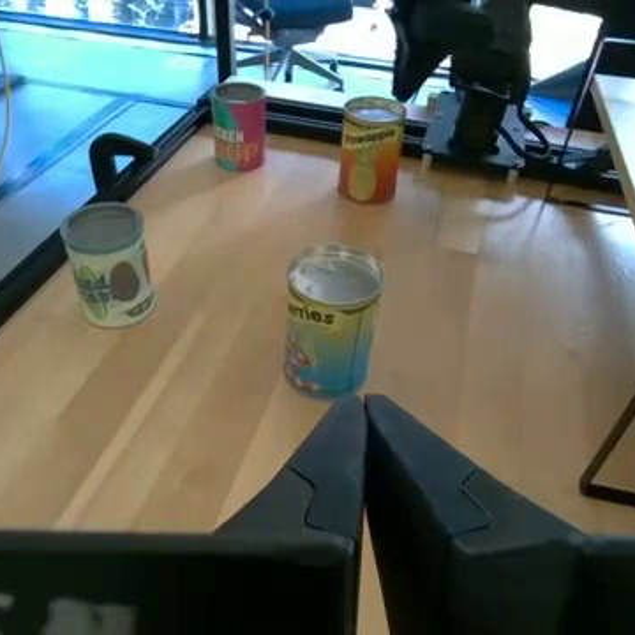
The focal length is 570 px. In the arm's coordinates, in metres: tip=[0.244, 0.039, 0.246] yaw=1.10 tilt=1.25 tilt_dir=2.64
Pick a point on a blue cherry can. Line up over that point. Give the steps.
Blue cherry can: at (332, 272)
Spot straight below the gripper: below the image
Gap right in the image ≈ 0.020 m
Gap up in the image ≈ 0.266 m
Image right, in the arm's axes = (cos(yaw), sin(yaw)) = (cos(1.10), sin(1.10)) = (0.454, 0.891)
Image up, in the arm's axes = (-sin(yaw), cos(yaw)) = (-0.891, 0.454)
Move = gap right × image right + gap up × image up = 0.020 × (0.454, 0.891) + 0.266 × (-0.891, 0.454) = (-0.228, 0.139) m
Goal = tip + move = (0.244, 0.039) + (-0.228, 0.139) = (0.016, 0.178) m
Distance to move = √((-0.228)² + 0.139²) = 0.267 m
Lined up already (within 0.02 m)? 0.267 ≥ 0.02, so no
